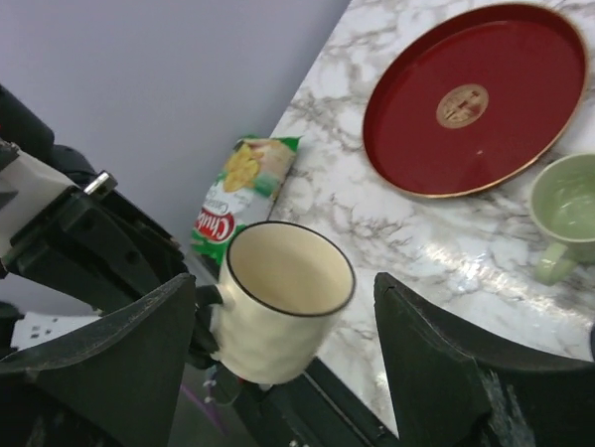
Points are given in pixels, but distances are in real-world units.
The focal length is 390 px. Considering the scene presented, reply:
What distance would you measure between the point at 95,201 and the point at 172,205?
58.7 centimetres

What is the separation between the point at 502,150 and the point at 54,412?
0.540 meters

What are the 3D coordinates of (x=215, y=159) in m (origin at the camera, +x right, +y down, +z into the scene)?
(-0.172, -0.134, 0.818)

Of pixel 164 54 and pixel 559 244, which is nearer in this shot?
pixel 559 244

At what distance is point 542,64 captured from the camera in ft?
1.641

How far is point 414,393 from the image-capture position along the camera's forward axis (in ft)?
0.312

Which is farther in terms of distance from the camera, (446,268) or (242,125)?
(242,125)

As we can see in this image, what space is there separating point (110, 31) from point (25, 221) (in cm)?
52.7

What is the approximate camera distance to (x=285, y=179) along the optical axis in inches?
29.65

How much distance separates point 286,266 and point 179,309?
0.171 metres

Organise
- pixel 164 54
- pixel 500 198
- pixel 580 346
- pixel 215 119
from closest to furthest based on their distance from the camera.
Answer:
1. pixel 580 346
2. pixel 500 198
3. pixel 164 54
4. pixel 215 119

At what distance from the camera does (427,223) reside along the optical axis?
1.741 feet

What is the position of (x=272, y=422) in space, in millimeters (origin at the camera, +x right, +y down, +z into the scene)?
(-37, 297, 573)

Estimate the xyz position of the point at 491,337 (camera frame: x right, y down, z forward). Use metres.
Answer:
(0.042, 0.025, 0.084)

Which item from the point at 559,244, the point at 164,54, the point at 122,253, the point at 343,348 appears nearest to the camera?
the point at 122,253

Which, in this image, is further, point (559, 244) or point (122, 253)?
point (559, 244)

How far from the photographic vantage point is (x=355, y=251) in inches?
23.25

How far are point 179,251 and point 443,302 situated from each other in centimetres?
33.4

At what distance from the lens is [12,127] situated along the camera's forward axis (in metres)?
0.248

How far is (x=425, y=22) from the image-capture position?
0.664 m

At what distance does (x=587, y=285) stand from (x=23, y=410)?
47.7 centimetres

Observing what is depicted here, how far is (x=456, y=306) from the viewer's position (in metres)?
0.468

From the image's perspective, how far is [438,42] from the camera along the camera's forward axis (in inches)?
24.38
